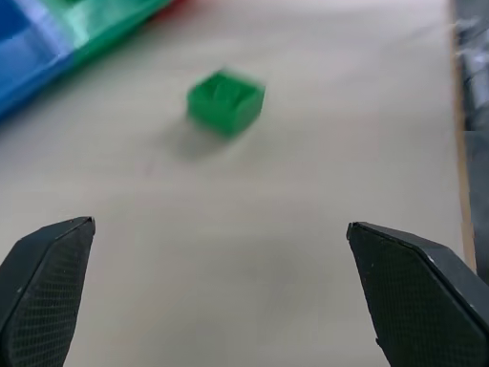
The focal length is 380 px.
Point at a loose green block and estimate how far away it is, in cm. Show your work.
Location: (224, 101)
Opposite edges: (194, 86), (256, 117)
Apparent span = sqrt((256 - 194)^2 + (117 - 86)^2) = 69 px
Actual span ≈ 3.9 cm
Distance = focal length * actual span / apparent span = 380 * 3.9 / 69 = 21.5 cm
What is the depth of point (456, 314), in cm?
6.2
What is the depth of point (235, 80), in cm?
21.3
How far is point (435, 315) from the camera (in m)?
0.066
